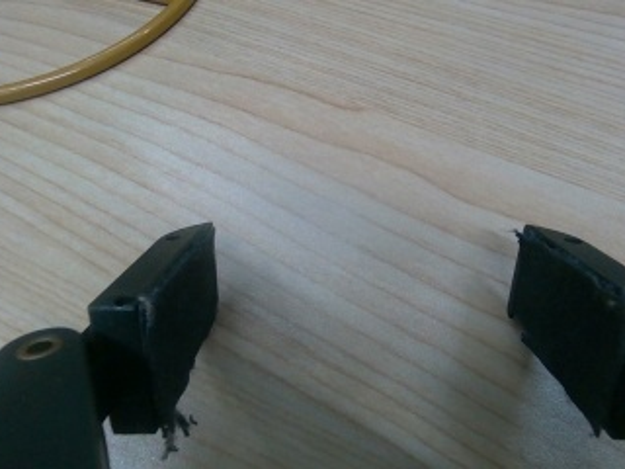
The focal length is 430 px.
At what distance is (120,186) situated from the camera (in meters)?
0.125

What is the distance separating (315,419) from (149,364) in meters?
0.045

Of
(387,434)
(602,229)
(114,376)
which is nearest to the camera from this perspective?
(114,376)

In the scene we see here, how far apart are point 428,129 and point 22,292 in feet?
0.403

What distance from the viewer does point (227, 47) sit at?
0.152 meters

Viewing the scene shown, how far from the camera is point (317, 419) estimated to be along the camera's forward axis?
94 millimetres

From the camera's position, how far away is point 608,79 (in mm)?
141

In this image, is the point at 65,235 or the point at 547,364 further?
the point at 65,235

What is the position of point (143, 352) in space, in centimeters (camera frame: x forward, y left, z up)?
(6.4, 2.5, -1.8)

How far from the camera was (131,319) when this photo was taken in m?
0.063

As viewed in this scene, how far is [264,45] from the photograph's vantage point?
0.498 feet

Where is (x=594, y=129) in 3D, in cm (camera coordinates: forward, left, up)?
(13.1, -8.9, 3.3)

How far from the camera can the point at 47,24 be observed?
16.0 centimetres

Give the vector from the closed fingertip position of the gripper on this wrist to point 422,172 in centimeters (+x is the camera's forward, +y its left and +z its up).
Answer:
(1.3, -2.1, 2.5)

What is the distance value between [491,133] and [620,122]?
42 mm

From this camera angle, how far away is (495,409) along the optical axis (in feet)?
0.309

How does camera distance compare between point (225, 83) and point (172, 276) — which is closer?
point (172, 276)

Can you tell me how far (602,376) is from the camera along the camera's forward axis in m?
0.064

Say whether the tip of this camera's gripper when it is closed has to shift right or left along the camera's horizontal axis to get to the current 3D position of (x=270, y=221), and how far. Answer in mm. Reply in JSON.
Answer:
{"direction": "left", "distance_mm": 23}

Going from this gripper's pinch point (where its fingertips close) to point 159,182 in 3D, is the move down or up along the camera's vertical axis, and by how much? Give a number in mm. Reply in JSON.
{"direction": "up", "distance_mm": 22}

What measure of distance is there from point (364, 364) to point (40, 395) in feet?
0.219

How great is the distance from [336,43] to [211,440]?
0.431 ft

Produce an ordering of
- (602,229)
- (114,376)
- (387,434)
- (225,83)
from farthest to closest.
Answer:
(225,83) → (602,229) → (387,434) → (114,376)

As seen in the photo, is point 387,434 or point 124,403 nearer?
point 124,403

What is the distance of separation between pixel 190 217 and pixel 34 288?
1.69 inches

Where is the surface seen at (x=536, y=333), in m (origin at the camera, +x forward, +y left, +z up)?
(0.082, -0.044, -0.019)

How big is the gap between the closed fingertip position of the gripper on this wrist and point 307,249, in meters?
0.013
